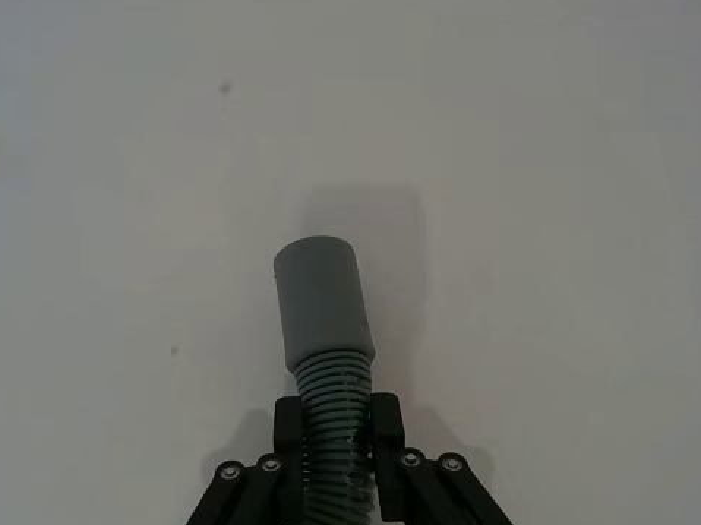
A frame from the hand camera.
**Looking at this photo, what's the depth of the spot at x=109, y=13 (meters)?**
The depth is 0.274 meters.

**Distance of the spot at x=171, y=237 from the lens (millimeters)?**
Estimated at 227 millimeters.

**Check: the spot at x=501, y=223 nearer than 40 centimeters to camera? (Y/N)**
Y

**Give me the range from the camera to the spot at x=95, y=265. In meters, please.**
Approximately 0.224 meters.

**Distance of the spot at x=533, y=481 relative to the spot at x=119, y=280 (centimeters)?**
16.8 centimeters

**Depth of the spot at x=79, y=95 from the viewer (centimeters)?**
Maybe 25.5 centimeters.

